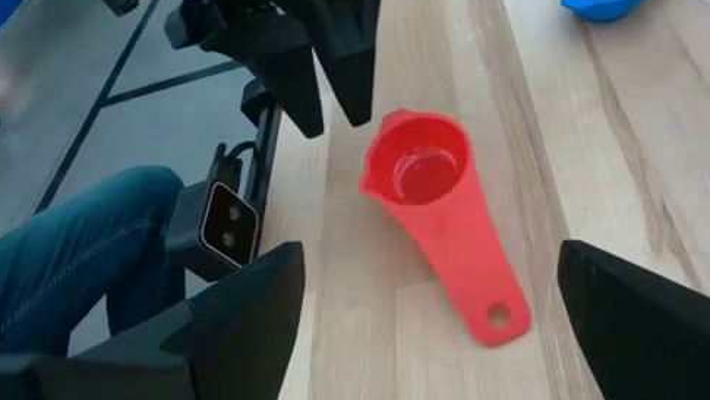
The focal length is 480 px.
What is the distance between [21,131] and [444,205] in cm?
259.6

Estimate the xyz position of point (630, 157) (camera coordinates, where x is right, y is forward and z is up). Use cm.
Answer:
(14.4, 23.8, 2.2)

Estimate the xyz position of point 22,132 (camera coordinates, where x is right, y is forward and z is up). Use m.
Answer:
(-1.521, 2.247, 0.312)

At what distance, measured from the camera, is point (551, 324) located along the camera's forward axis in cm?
21.0

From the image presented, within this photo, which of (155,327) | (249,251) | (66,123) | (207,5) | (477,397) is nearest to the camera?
(155,327)

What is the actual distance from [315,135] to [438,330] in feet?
0.405

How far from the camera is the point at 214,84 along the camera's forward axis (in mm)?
1846

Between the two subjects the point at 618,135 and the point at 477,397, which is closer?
the point at 477,397

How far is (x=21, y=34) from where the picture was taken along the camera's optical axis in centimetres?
290.4

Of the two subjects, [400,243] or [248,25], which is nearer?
[248,25]

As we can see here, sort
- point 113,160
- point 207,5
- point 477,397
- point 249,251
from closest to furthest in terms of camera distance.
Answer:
1. point 477,397
2. point 207,5
3. point 249,251
4. point 113,160

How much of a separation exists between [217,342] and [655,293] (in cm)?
6.8

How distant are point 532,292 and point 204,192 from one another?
0.596ft

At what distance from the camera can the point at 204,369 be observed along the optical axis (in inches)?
2.52

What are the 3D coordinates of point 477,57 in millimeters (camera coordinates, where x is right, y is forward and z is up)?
(86, 322, 99)

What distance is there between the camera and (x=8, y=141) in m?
2.246

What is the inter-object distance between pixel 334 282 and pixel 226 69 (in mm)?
1774

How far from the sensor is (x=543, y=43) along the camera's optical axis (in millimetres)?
306

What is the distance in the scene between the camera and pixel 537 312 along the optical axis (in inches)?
8.46

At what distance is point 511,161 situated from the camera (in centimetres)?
26.5

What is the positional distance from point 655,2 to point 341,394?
0.303 meters

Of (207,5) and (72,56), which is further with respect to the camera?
(72,56)

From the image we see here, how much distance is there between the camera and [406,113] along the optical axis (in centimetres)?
27.4
